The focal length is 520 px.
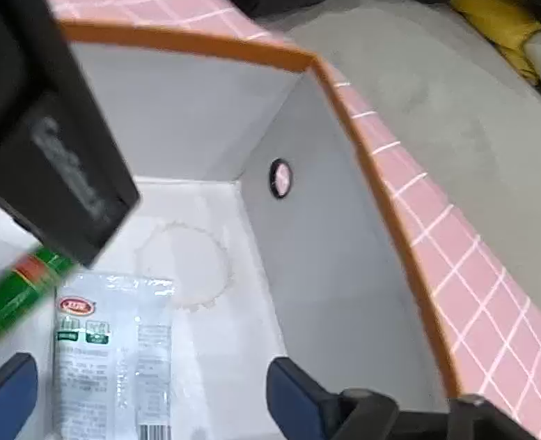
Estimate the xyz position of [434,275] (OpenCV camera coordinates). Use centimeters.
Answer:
(12.9, 4.1, 39.3)

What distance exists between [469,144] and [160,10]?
342 millimetres

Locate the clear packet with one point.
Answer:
[112,366]

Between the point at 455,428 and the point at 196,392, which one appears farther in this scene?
the point at 196,392

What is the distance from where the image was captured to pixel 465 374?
353mm

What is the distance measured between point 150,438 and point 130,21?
32.7cm

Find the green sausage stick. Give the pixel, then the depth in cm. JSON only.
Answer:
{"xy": [18, 293], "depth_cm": 22.0}

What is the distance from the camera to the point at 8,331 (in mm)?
227

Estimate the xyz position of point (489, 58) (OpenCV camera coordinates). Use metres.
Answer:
(0.328, -0.230, 0.690)

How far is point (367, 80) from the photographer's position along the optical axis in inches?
20.52

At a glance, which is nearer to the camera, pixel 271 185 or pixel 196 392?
pixel 196 392

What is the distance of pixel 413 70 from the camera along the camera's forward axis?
0.568 metres

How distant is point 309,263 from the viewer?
280 mm

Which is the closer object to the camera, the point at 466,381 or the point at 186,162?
the point at 186,162

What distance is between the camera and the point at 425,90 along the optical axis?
0.555 m

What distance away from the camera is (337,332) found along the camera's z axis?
255 millimetres

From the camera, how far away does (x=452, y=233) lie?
433 mm

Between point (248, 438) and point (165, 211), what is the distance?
0.142 m

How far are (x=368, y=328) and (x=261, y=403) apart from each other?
0.078m
